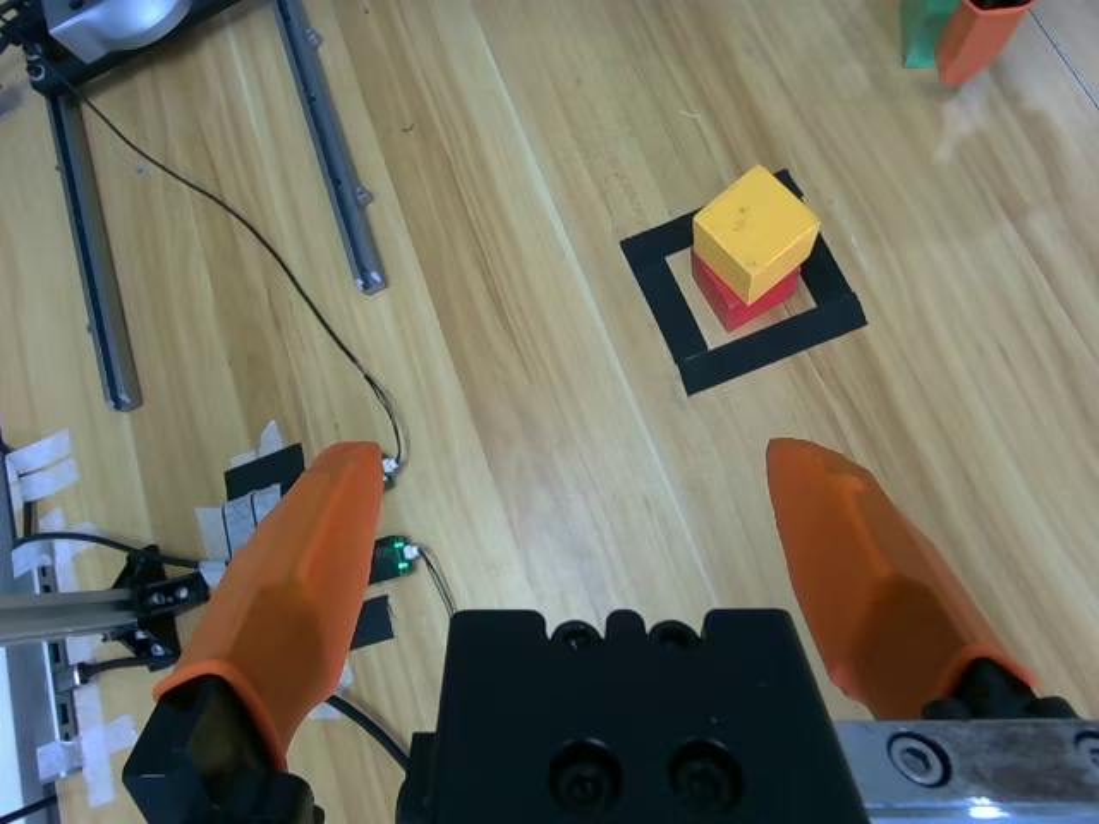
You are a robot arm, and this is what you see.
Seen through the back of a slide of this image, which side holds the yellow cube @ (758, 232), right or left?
left

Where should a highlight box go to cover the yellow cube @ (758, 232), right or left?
right

